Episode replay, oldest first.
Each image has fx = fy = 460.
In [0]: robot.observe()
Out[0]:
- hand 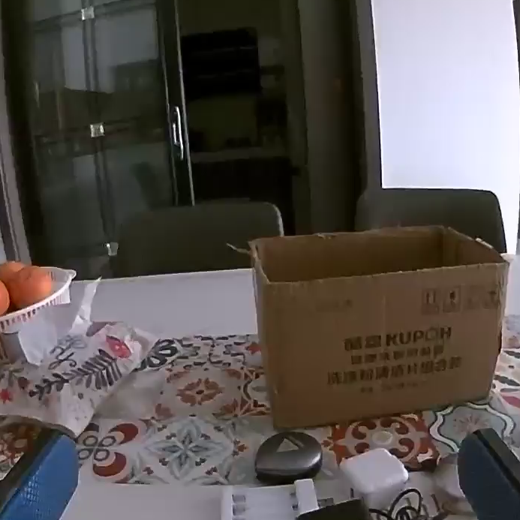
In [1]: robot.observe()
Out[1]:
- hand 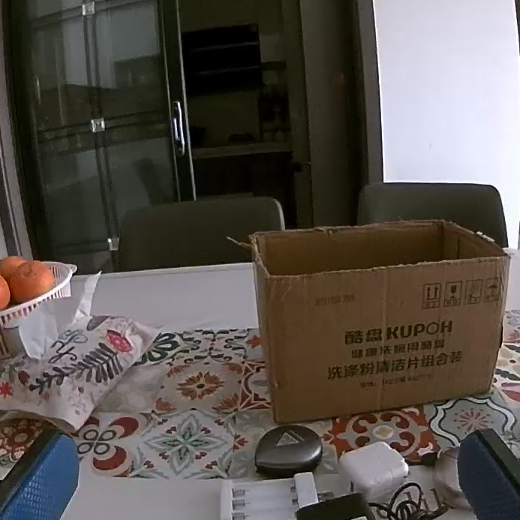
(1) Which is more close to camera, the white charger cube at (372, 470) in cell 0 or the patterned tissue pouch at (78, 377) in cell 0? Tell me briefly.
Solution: The white charger cube.
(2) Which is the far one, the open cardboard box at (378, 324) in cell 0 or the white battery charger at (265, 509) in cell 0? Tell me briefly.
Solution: The open cardboard box is the farther one.
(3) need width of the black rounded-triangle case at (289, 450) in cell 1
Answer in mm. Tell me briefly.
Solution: That'd be about 56 millimetres.
